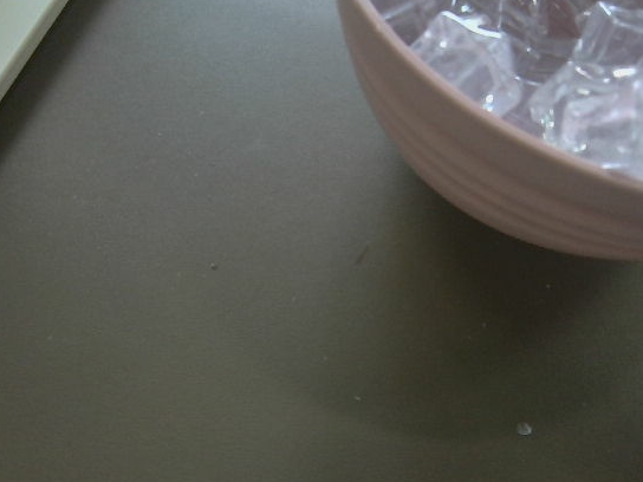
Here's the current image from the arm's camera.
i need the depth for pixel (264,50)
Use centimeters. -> I'd say 26.2 centimeters.
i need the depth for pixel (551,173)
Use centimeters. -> I'd say 12.3 centimeters.
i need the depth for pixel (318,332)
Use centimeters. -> I'd say 20.2 centimeters.
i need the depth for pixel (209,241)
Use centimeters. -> I'd say 21.7 centimeters.
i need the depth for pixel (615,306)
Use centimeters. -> I'd say 21.0 centimeters.
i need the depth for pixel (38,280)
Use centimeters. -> I'd say 20.7 centimeters.
